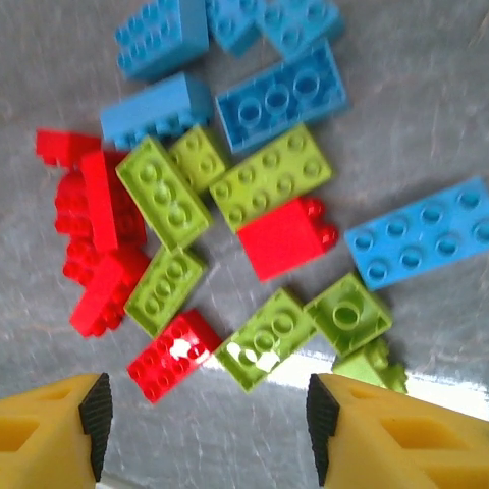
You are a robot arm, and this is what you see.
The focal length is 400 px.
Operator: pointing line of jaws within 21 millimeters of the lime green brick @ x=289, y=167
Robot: no
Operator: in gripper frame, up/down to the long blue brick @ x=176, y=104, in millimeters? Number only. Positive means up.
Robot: 44
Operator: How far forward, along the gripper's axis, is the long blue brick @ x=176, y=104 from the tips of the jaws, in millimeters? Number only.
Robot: 165
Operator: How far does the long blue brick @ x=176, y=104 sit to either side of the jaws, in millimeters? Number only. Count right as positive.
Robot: -17
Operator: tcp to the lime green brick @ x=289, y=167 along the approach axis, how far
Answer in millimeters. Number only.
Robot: 137
